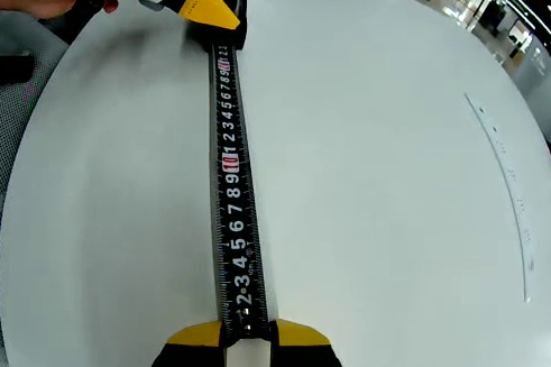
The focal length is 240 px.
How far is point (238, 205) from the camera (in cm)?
12.8
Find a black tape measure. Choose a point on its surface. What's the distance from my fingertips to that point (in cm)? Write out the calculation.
Where the fingertips would meet: pixel (256, 311), depth ≈ 12.5 cm
Black tape measure: pixel (237, 246), depth ≈ 12.1 cm
Ahead = object depth - fingertip depth = 12.1 - 12.5 = -0.4 cm
Right of the fingertips ≈ -1.0 cm
Down from the fingertips ≈ -3.9 cm
Straight-line distance = √(ahead² + right² + down²) = √((-0.4)² + (-1.0)² + (-3.9)²) = 4.0 cm
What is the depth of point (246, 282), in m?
0.11
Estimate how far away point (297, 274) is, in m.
0.14
